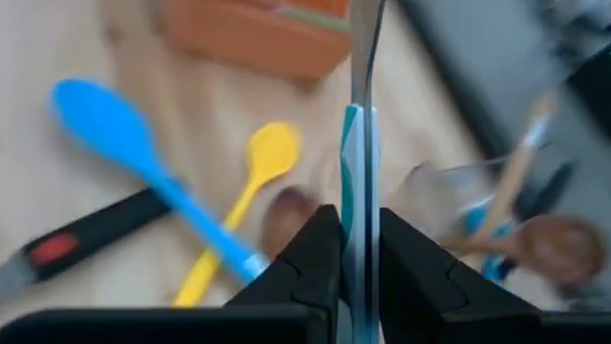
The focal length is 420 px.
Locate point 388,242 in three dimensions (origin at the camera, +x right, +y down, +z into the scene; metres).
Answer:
(0.016, 0.014, 0.083)

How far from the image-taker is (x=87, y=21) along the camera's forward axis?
1.268 feet

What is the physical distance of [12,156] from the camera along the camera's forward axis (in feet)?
1.011

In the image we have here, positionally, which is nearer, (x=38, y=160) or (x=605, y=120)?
(x=38, y=160)

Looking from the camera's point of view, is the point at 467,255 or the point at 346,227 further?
the point at 467,255

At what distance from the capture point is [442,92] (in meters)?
0.551

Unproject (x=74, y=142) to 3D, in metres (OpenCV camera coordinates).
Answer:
(-0.180, -0.023, 0.330)

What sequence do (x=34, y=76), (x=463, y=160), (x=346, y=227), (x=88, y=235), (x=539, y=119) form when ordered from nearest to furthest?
(x=346, y=227) < (x=88, y=235) < (x=34, y=76) < (x=539, y=119) < (x=463, y=160)

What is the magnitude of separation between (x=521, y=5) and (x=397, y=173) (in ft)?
10.018

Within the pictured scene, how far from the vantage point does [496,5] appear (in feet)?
8.953

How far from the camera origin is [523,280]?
448 millimetres

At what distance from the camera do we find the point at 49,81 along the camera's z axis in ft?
1.133

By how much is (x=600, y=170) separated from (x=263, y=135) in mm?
2450

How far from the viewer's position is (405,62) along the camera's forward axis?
550 millimetres

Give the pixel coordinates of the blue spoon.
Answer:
(110,125)

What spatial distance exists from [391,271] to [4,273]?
26.6cm

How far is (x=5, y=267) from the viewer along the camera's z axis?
25.8 centimetres

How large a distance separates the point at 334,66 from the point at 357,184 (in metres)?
0.360
